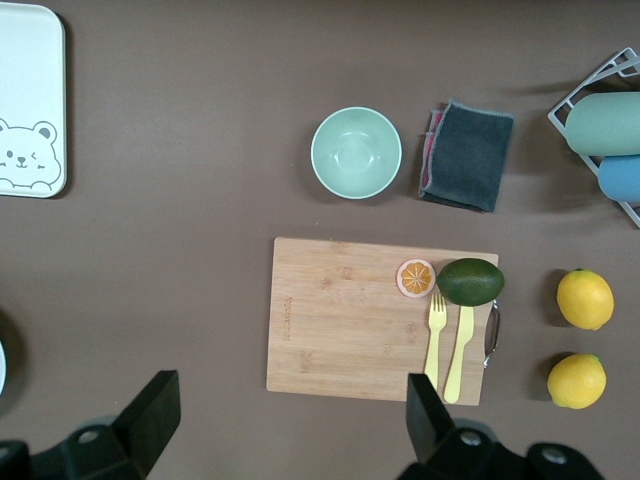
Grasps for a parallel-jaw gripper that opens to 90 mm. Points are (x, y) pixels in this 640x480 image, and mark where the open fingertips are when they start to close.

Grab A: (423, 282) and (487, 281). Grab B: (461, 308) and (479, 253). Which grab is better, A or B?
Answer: B

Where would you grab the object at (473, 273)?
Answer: [[465, 251], [470, 308]]

